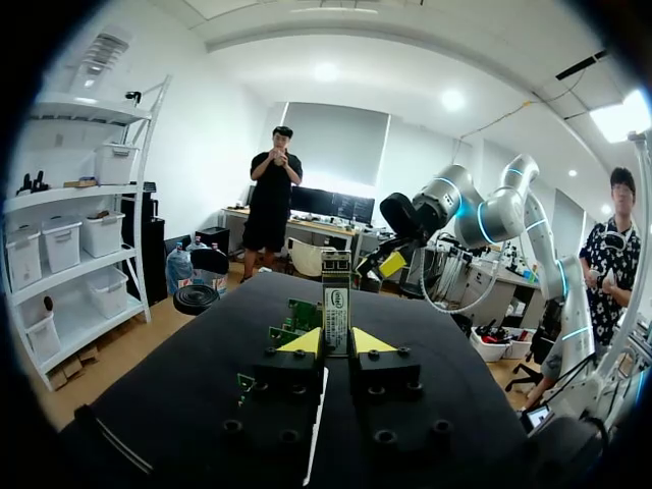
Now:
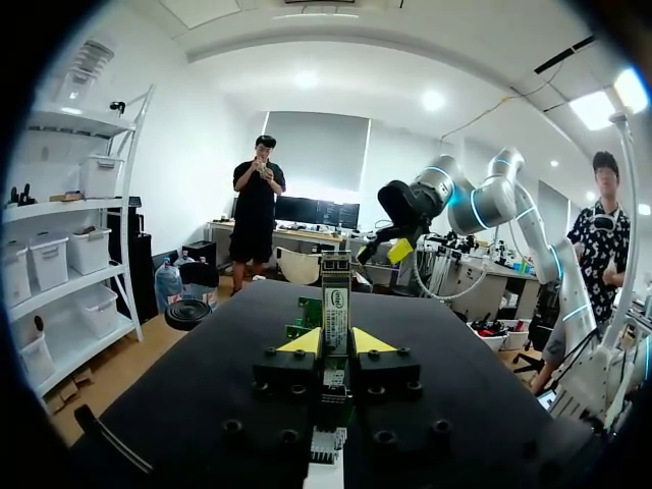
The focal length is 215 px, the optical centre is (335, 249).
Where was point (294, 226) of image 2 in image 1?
[309, 217]
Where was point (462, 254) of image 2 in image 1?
[473, 257]
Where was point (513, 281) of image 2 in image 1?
[522, 289]
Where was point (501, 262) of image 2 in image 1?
[512, 268]
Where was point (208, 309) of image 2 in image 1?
[216, 295]
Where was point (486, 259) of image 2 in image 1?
[496, 264]
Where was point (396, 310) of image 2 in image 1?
[397, 312]
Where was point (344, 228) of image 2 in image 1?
[358, 222]
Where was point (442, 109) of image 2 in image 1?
[462, 109]
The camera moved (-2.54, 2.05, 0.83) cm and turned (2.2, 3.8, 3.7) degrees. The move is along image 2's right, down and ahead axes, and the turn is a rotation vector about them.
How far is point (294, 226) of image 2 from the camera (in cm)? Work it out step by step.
Same point in image 1: (309, 217)
Lens distortion: small
Without the rotation = (309, 217) rotated by (-2.2, -3.8, -3.7) degrees = (293, 227)
Disparity in x = 293 - 294 = -1 px, too small to triangulate
Depth by eye ≈ 292.2 cm
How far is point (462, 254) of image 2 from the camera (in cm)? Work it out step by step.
Same point in image 1: (473, 257)
Lens distortion: too large to triangulate
Depth by eye ≈ 202.0 cm
